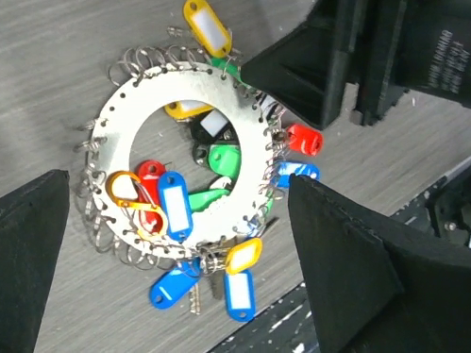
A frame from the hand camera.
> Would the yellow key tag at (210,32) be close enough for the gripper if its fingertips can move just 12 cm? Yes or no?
no
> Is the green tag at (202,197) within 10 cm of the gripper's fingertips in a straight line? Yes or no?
no
